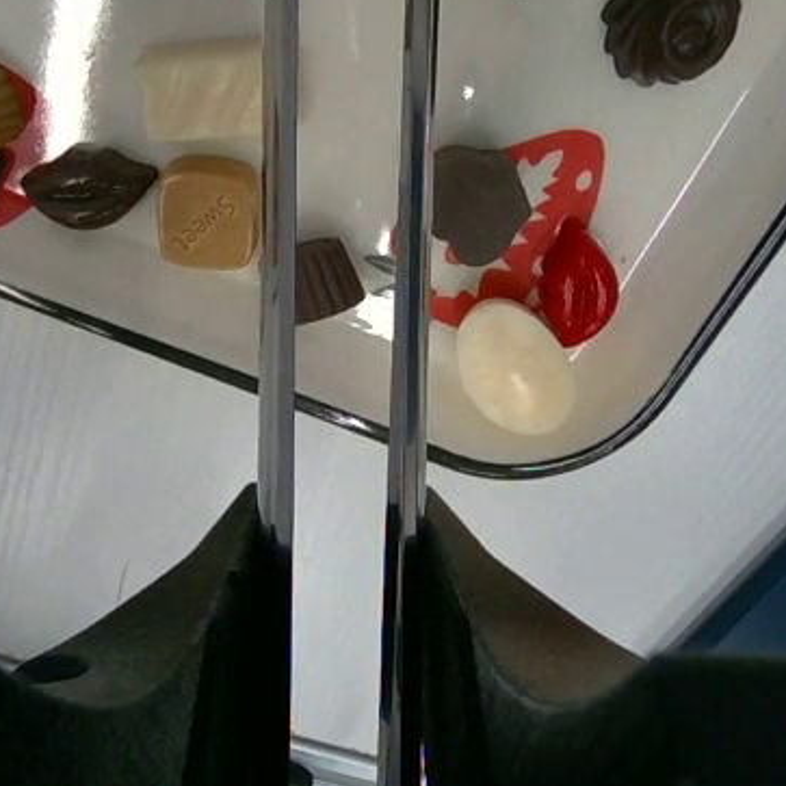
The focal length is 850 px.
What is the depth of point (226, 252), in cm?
21.1
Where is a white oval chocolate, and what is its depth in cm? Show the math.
Pixel: (512, 360)
Edges: (471, 400), (556, 339)
Span in pixels = sqrt((556 - 471)**2 + (400 - 339)**2) = 105 px
Physical span ~ 2.7 cm
Distance = focal length * physical span / span in pixels = 850 * 2.7 / 105 = 21.9 cm
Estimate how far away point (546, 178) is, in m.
0.209
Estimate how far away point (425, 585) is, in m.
0.106
